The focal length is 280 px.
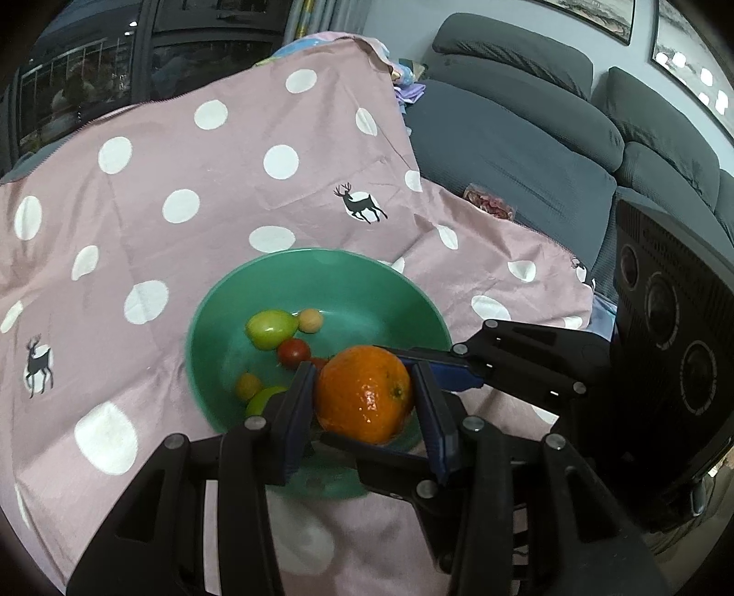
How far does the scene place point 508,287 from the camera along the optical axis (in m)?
0.46

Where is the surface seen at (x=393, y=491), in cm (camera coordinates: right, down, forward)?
(0.9, 6.6, 8.1)

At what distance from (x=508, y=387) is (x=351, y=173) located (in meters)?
0.50

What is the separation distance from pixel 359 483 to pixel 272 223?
0.39m

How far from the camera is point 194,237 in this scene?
0.36m

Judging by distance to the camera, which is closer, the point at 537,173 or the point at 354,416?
the point at 354,416

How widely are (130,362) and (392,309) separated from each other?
0.955ft

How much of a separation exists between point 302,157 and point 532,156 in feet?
1.86

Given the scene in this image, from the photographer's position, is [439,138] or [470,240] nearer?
[470,240]

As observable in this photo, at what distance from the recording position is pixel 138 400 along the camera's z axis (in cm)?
17.3

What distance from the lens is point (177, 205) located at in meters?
0.38

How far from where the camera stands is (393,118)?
0.54 meters

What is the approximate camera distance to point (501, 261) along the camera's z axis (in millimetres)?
531

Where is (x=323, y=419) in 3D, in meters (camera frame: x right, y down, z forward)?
(-0.018, 0.047, 0.102)

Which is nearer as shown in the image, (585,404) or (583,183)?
(585,404)

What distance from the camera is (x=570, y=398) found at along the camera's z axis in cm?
9.5

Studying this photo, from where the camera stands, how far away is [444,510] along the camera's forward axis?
6.7 centimetres

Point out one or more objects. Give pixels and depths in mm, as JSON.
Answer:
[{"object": "green fruit", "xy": [271, 328], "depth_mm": 253}, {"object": "red tomato", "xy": [293, 353], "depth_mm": 249}, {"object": "small packet", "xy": [488, 204], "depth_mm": 552}, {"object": "orange", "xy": [364, 394], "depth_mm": 99}, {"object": "grey sofa", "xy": [513, 151], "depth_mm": 577}, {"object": "pink cloth", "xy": [183, 151], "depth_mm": 374}]
